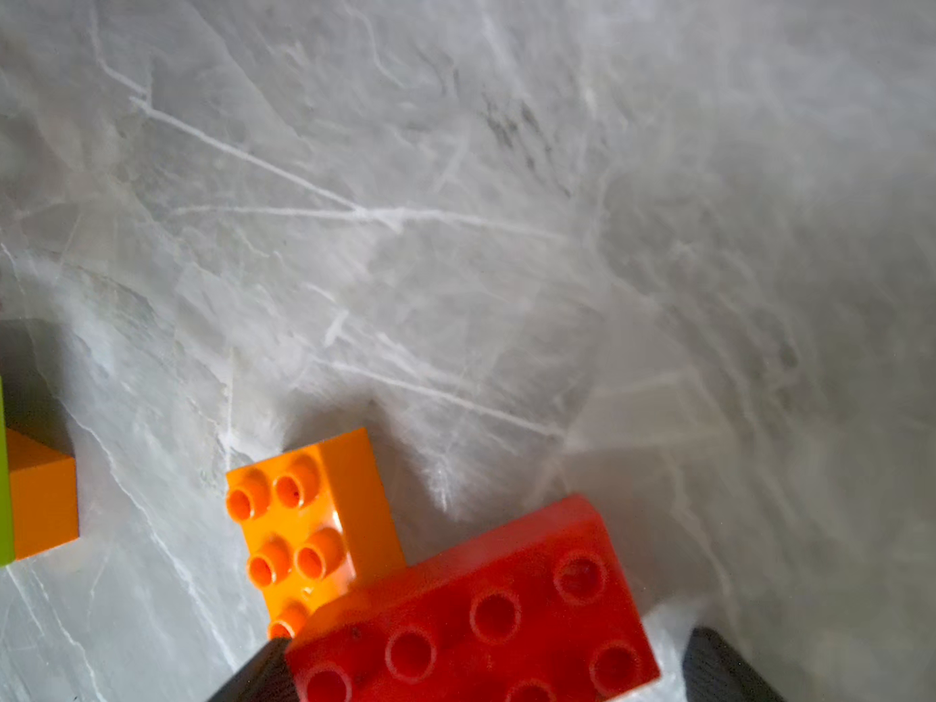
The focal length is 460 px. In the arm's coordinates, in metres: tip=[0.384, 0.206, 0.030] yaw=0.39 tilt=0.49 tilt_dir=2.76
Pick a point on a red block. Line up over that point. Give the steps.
Red block: pixel (492, 640)
Going straight down, the gripper lands at: (481, 663)
Error right in the image ≈ 0.007 m
Error up in the image ≈ 0.014 m
Image right, in the arm's axes = (cos(yaw), sin(yaw)) = (cos(0.39), sin(0.39)) = (0.925, 0.380)
Image up, in the arm's axes = (-sin(yaw), cos(yaw)) = (-0.380, 0.925)
Move = error right × image right + error up × image up = 0.007 × (0.925, 0.380) + 0.014 × (-0.380, 0.925) = (0.001, 0.016) m
Goal = tip + move = (0.384, 0.206) + (0.001, 0.016) = (0.385, 0.222) m
Distance to move = √(0.001² + 0.016²) = 0.016 m
Lined up already (within 0.02 m)? 0.016 < 0.02, so yes
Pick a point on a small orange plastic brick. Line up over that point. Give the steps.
Small orange plastic brick: pixel (307, 505)
Going straight down, the gripper lands at: (481, 663)
Error right in the image ≈ -0.043 m
Error up in the image ≈ 0.026 m
Image right, in the arm's axes = (cos(yaw), sin(yaw)) = (cos(0.39), sin(0.39)) = (0.925, 0.380)
Image up, in the arm's axes = (-sin(yaw), cos(yaw)) = (-0.380, 0.925)
Move = error right × image right + error up × image up = -0.043 × (0.925, 0.380) + 0.026 × (-0.380, 0.925) = (-0.050, 0.008) m
Goal = tip + move = (0.384, 0.206) + (-0.050, 0.008) = (0.334, 0.214) m
Distance to move = √((-0.050)² + 0.008²) = 0.051 m
Lined up already (within 0.02 m)? 0.051 ≥ 0.02, so no
